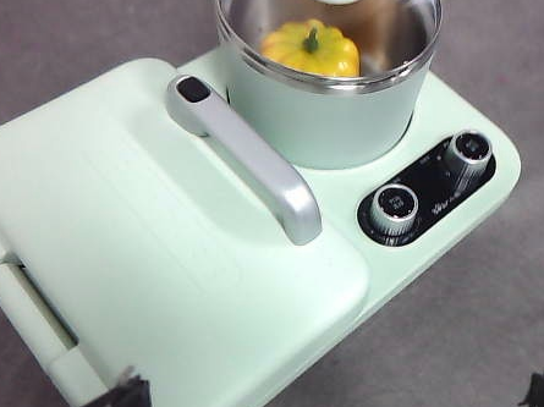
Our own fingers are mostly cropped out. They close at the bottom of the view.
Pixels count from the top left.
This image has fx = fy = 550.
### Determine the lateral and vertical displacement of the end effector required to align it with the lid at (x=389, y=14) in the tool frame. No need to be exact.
0.03 m right; 0.10 m up

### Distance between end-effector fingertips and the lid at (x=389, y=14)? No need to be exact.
0.35 m

